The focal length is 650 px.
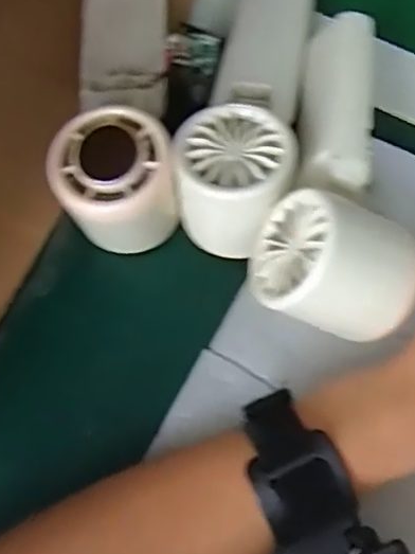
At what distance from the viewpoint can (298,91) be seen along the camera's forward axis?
1.107 ft

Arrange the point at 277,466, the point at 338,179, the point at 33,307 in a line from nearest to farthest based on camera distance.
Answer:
the point at 277,466 < the point at 338,179 < the point at 33,307

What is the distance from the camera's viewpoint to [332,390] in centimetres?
27.0

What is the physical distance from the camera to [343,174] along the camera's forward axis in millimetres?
288

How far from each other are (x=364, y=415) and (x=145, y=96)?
0.19 metres

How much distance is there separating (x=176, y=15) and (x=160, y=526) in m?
0.27

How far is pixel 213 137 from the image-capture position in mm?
299

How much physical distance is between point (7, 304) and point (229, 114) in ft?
0.48

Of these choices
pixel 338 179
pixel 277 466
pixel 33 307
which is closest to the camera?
pixel 277 466

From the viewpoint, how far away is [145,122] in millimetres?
303

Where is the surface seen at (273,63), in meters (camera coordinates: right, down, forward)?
(0.035, -0.113, 0.344)

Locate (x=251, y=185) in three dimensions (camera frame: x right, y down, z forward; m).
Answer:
(0.019, -0.040, 0.284)

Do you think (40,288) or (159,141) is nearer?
(159,141)

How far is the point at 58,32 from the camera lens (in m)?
0.38

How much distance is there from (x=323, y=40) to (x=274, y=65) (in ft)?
0.10

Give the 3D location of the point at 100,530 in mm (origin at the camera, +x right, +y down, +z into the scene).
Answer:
(-42, 99, 256)

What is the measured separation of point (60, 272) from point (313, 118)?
0.15m

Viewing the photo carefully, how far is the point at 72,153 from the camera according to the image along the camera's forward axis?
0.977ft

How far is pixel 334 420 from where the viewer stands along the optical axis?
0.26 m

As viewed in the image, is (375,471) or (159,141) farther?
(159,141)

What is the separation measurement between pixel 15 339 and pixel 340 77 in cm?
20.5

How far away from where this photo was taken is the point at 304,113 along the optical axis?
328 millimetres

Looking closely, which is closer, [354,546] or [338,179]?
[354,546]
